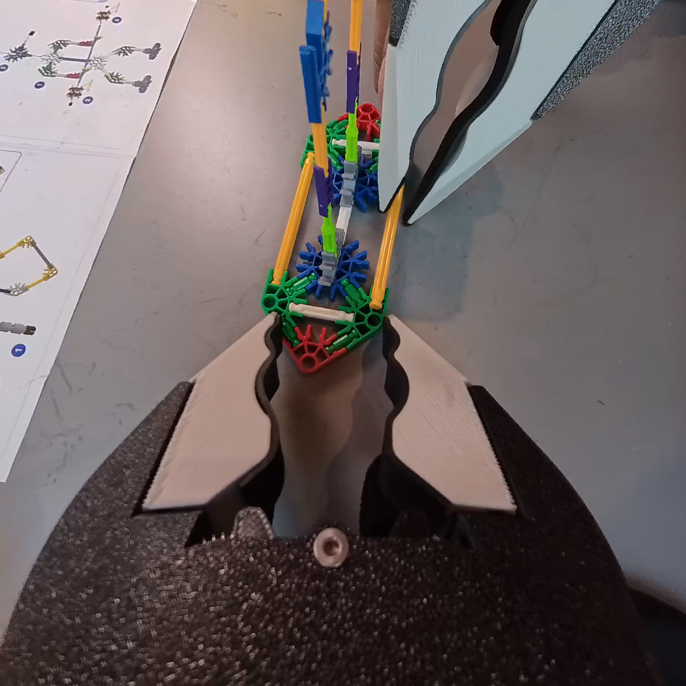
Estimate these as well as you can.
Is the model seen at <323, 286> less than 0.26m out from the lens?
Yes
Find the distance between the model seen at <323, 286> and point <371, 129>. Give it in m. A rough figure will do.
Somewhere around 0.10m.
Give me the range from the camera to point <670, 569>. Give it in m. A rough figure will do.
Depth: 0.13m.
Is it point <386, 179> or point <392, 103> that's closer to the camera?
I'd say point <392, 103>.
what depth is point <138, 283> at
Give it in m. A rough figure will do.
Estimated at 0.17m.
